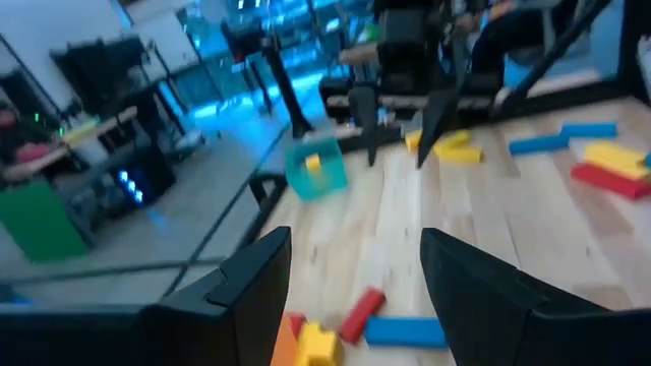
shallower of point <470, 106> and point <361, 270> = point <470, 106>
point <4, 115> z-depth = 2.92 m
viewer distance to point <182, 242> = 2.66 m
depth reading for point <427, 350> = 0.36 m
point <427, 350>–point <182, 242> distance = 2.65 m
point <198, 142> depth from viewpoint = 4.63 m
